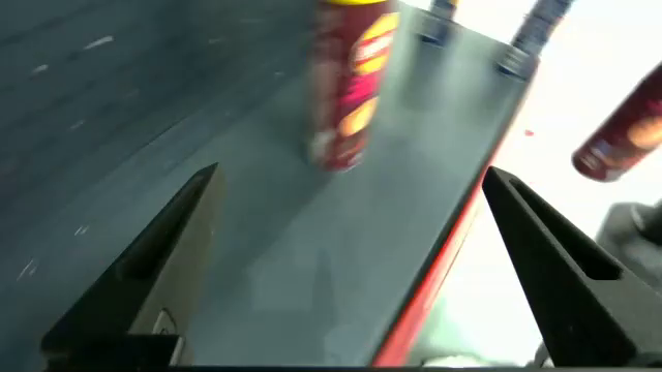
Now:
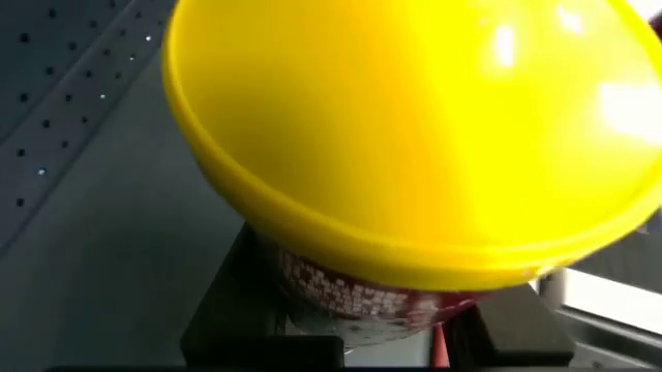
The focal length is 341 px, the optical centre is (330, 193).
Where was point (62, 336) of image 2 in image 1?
[255, 162]
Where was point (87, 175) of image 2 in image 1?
[281, 100]
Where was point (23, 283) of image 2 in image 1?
[243, 136]
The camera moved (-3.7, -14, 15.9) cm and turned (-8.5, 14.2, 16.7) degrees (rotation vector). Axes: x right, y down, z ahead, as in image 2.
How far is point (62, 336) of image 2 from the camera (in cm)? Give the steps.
Same point in image 1: (255, 162)
Lens distortion: small
Without the rotation = (255, 162) rotated by (8.5, -14.2, -16.7) degrees = (143, 144)
Parallax in y = 144 - 336 = -192 px
Pixels from centre = 144 - 193 = -49 px
Depth = (focal length * move down - pixels from centre * move ahead) / parallax = (341 * (-14) - (-49) * 15.9) / (-192) = (-4774 - (-779.1)) / (-192) = -3994.9 / (-192) = 20.8 cm
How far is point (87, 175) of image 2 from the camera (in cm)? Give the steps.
Same point in image 1: (281, 100)
Lens distortion: small
Without the rotation = (281, 100) rotated by (8.5, -14.2, -16.7) degrees = (148, 67)
Parallax in y = 67 - 175 = -108 px
Pixels from centre = 67 - 193 = -126 px
Depth = (focal length * move down - pixels from centre * move ahead) / parallax = (341 * (-14) - (-126) * 15.9) / (-108) = (-4774 - (-2003.4)) / (-108) = -2770.6 / (-108) = 25.7 cm
